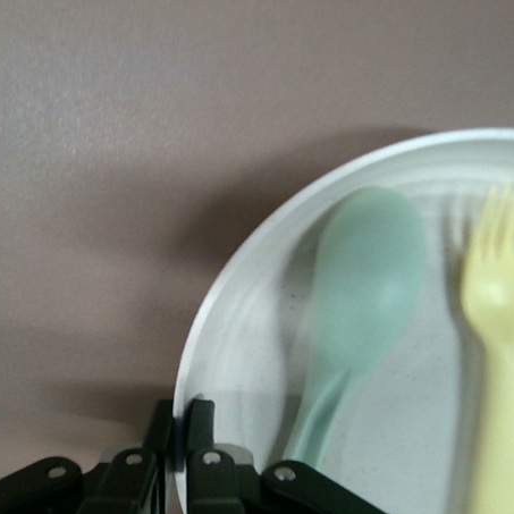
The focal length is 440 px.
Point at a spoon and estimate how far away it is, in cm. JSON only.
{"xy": [370, 255], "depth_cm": 15.0}
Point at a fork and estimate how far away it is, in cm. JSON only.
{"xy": [498, 255], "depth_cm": 16.1}
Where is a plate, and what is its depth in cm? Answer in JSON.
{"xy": [397, 451], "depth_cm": 18.1}
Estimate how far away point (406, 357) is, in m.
0.172
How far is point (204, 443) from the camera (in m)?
0.130
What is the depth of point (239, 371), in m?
0.165
